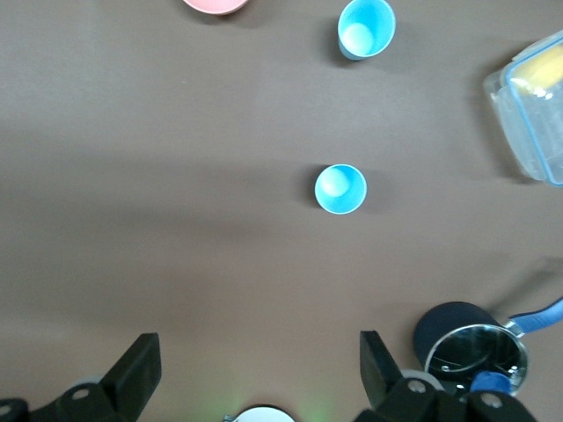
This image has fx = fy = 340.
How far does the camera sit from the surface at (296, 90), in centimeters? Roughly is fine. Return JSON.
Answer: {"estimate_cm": 54}
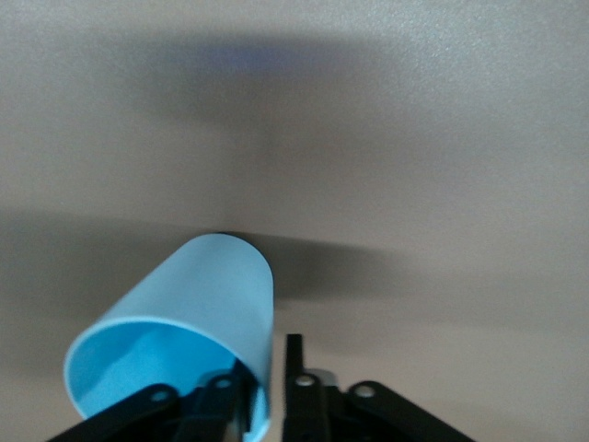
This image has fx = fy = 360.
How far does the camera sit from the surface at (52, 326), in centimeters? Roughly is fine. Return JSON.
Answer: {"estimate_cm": 24}
